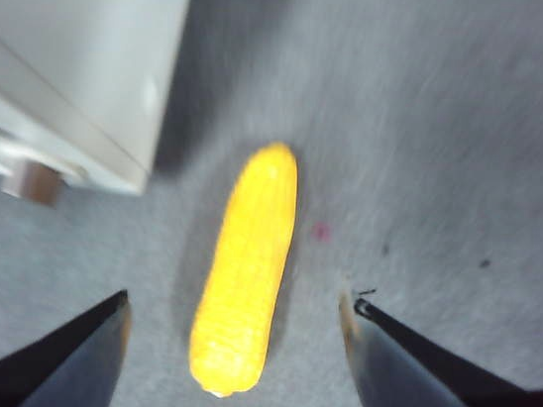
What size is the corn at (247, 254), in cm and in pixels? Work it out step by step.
Real size ≈ 13.6 cm
Opposite edges: (217, 396), (271, 144)
Size in the image = √((271 − 217)² + (396 − 144)²) = 258 px
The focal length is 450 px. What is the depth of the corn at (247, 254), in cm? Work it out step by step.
Distance from the camera = focal length × real size ÷ size in the image = 450 × 13.6 ÷ 258 = 23.7 cm
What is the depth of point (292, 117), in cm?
27.1
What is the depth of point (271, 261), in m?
0.228
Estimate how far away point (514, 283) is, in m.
0.244
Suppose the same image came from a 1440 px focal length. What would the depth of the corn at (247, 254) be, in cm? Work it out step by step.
Distance from the camera = focal length × real size ÷ size in the image = 1440 × 13.6 ÷ 258 = 75.9 cm
